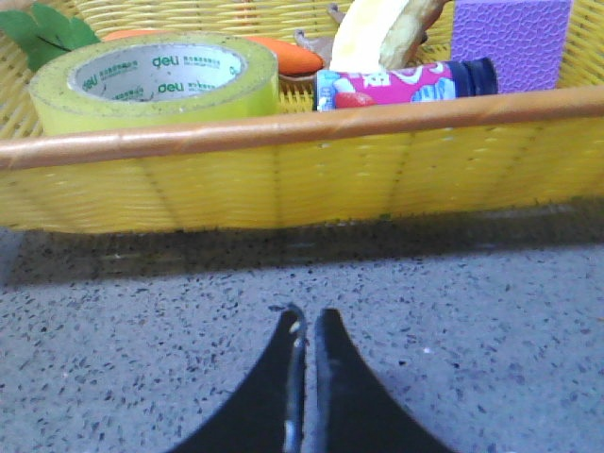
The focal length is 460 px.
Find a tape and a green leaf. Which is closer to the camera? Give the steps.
Tape: at (155, 79), depth ≈ 26.1 cm
Green leaf: at (48, 28), depth ≈ 29.2 cm
Comparison: 26.1 < 29.2
Closer: tape
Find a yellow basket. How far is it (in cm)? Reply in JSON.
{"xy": [284, 178], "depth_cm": 16.3}
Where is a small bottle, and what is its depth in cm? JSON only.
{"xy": [407, 84], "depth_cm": 20.7}
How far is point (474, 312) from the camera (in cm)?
17.3
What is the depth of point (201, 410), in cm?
14.5
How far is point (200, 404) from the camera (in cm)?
14.7
